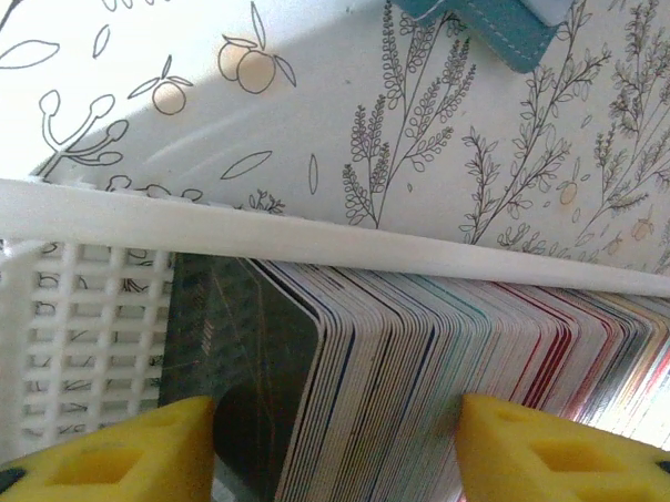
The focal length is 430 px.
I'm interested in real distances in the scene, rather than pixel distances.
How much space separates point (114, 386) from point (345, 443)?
7.0 cm

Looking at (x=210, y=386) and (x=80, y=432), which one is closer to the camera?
(x=210, y=386)

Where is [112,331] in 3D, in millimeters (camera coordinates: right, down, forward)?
(-55, 20, 107)

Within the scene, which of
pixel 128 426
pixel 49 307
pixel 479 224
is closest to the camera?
pixel 128 426

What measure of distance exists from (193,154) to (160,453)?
6.4cm

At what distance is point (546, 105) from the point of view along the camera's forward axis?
145mm

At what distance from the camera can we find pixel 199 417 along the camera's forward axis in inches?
3.12

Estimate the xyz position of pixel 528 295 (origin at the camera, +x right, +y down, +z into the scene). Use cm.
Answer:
(4.9, 1.1, 10.9)

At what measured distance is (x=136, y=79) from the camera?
0.292ft

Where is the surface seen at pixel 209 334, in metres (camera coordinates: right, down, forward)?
(-0.027, 0.017, 0.091)

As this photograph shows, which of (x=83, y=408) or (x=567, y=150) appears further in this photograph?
(x=567, y=150)

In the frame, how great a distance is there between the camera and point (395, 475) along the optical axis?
0.295ft

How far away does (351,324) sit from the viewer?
0.068 meters

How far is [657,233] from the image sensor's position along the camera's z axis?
217 millimetres

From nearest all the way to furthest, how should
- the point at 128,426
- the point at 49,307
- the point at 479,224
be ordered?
the point at 128,426 → the point at 49,307 → the point at 479,224

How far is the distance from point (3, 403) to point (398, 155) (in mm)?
120

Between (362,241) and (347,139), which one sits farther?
(347,139)

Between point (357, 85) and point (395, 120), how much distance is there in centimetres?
1.6

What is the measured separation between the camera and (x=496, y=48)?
113mm

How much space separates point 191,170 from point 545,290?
0.096 meters

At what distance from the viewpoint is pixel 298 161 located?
11.3 cm

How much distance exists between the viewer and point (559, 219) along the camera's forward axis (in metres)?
0.175

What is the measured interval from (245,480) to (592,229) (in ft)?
0.580
